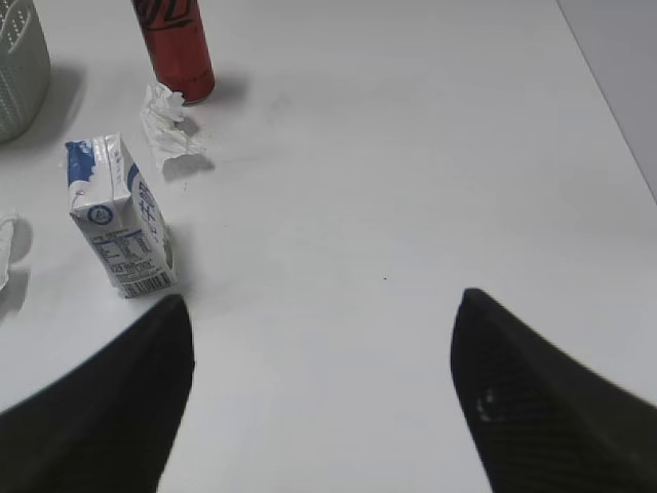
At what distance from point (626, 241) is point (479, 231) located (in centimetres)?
11.0

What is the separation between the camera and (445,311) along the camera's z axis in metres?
0.358

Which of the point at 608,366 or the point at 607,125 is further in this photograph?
the point at 607,125

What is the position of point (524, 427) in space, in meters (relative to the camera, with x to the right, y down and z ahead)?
(0.033, 0.034, 0.086)

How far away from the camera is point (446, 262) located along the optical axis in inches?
15.08

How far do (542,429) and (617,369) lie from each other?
0.983ft

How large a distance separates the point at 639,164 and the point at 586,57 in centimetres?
15.7

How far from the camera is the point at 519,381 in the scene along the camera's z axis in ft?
0.286

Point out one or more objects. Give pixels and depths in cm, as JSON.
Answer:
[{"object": "can", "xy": [176, 46], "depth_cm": 46.0}]

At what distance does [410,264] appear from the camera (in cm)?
38.3

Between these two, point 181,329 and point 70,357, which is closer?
point 181,329

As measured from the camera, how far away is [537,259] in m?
0.383

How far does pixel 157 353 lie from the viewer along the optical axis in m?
0.097

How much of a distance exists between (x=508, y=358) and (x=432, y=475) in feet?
0.777

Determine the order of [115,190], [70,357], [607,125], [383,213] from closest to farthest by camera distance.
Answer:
[115,190] < [70,357] < [383,213] < [607,125]

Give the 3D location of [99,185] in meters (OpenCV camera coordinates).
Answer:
(-0.141, -0.026, 0.308)

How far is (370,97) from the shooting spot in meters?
0.505

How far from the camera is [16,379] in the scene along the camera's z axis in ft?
1.095
